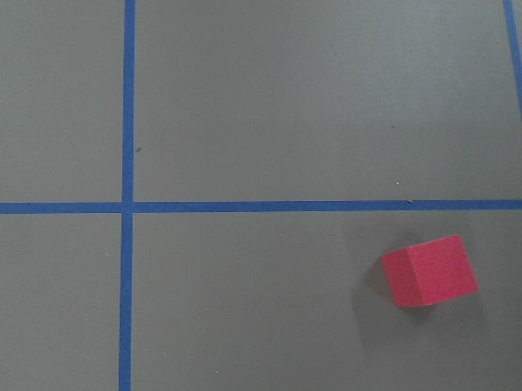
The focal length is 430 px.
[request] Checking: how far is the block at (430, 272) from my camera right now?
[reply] 13.9 inches
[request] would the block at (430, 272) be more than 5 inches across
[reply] no
